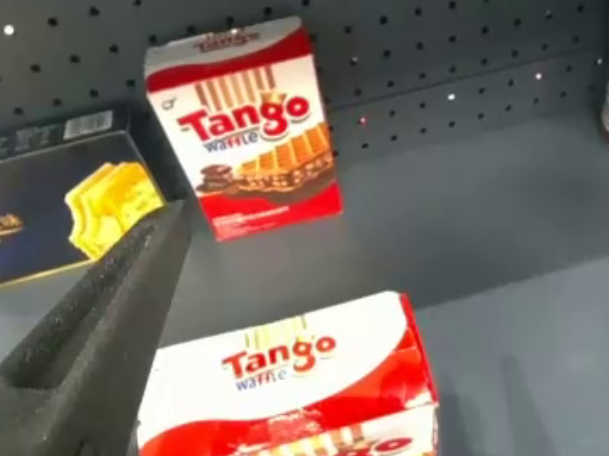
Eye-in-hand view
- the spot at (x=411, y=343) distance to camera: 7 inches
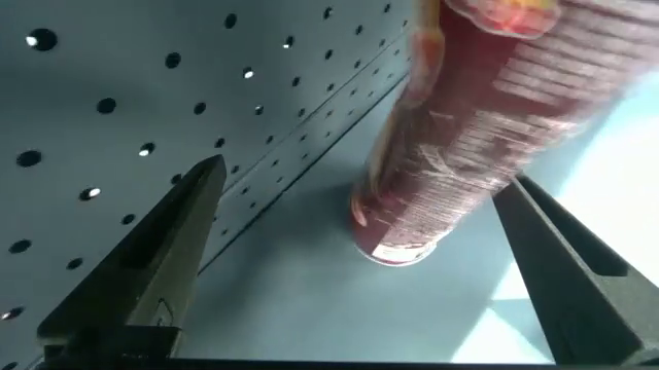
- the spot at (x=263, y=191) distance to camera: 8 inches
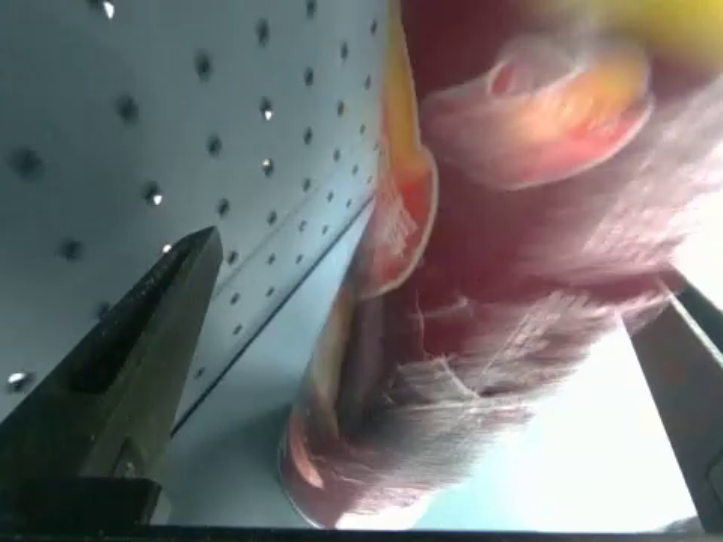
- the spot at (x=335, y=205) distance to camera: 11 inches
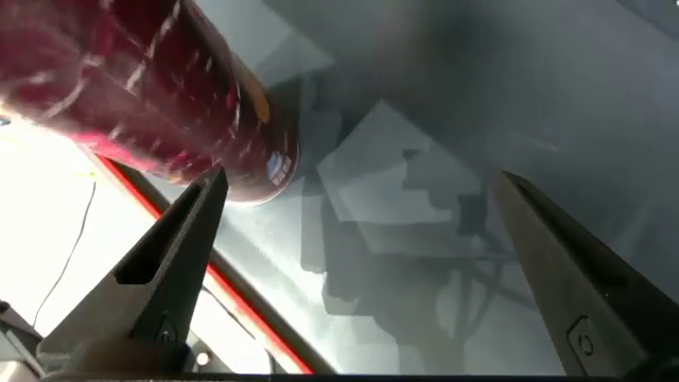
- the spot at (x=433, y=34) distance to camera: 10 inches
